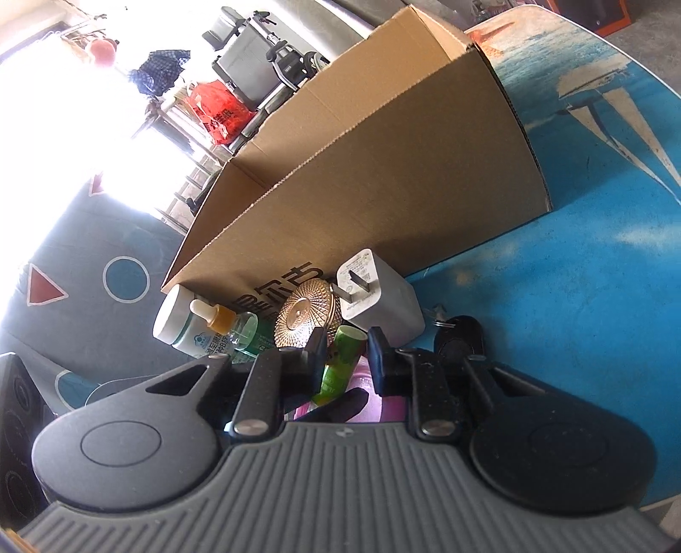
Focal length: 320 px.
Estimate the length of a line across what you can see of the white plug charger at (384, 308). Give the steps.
True span ≈ 6.6 cm
Endpoints: (339, 268), (417, 336)
Apparent span = √((417 − 339)² + (336 − 268)²) = 103 px
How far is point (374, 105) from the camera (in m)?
0.335
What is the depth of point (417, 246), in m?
0.201
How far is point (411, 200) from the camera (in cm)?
17.0
